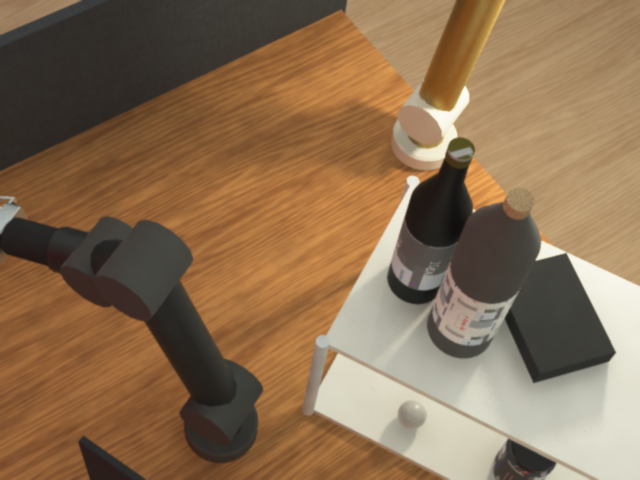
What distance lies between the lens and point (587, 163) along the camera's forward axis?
258.6 cm

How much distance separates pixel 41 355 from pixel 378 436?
1.678 ft

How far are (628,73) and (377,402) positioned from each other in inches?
60.91

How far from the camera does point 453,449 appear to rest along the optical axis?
1529 millimetres

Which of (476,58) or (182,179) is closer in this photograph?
(476,58)

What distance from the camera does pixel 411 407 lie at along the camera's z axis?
1511 mm

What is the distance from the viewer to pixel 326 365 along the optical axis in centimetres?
159.1

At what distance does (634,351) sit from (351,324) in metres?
0.37

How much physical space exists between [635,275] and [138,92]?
1272 millimetres

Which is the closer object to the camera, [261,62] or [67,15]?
[67,15]

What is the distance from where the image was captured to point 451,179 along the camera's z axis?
1.18 meters

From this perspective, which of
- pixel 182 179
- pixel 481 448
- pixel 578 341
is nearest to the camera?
pixel 578 341

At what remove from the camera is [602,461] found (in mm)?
1299

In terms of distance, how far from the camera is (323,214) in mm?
1727

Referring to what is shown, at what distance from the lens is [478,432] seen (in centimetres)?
154.6

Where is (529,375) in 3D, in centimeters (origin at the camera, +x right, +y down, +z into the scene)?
(26.9, 17.4, 135.0)

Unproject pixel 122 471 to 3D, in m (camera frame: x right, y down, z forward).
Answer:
(-0.190, 0.223, 1.013)
